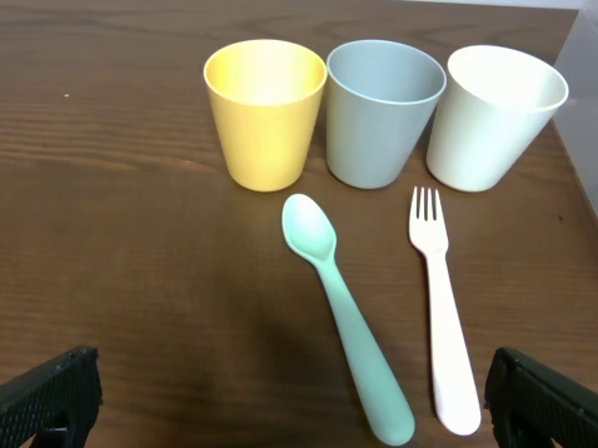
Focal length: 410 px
- After a quarter turn clockwise of the image, which of the pale round cup at pixel (512,108) or the white fork at pixel (456,401) lies closer to the left edge?
- The white fork
- Seen from the wrist camera, if the gripper carried a box over to the pale round cup at pixel (512,108), which way would the gripper move, right or left?
- Right
- If the pale round cup at pixel (512,108) must leave the photo by the nearest side, which way does it travel, right or left?
- Right
- If the camera had to dodge the white fork at pixel (456,401), which way should it dodge, right or left?
- Left
